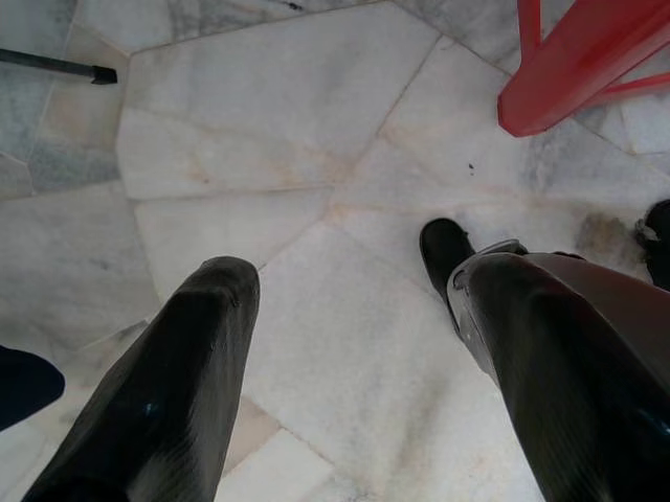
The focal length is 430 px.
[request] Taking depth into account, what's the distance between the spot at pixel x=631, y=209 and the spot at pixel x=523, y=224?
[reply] 14.7 cm.
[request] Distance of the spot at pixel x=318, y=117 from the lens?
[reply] 63.8 cm.
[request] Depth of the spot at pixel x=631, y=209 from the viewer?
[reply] 59.6 cm.
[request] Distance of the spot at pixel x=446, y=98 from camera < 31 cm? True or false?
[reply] False.
